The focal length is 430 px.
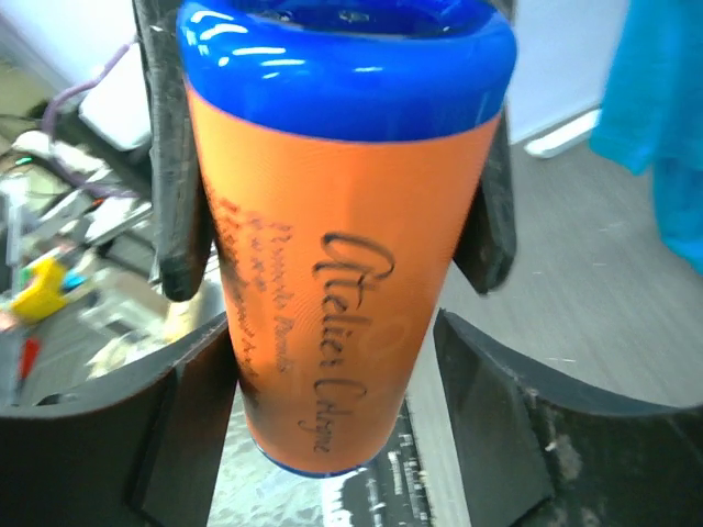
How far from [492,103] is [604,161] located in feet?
2.251

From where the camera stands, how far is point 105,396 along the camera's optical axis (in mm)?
76

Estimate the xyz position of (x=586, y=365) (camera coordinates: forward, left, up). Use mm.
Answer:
(486, -273, -110)

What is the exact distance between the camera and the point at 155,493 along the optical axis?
83 mm

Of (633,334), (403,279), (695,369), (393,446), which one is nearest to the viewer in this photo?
(403,279)

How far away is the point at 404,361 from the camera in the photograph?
0.107 m

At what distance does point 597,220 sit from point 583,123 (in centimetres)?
18.3

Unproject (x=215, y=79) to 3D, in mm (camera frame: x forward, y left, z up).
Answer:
(60, 18, 27)

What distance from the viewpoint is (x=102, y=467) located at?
66mm

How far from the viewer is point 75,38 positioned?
0.631 metres

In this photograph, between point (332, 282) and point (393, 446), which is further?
point (393, 446)

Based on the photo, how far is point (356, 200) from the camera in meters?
0.068

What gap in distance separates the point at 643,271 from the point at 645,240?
0.047m

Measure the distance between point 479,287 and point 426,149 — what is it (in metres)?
0.037

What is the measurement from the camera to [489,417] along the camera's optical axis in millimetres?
96

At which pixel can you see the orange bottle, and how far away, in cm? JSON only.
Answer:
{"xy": [342, 253], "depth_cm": 7.5}

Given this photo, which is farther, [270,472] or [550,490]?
[270,472]

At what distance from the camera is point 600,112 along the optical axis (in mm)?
355
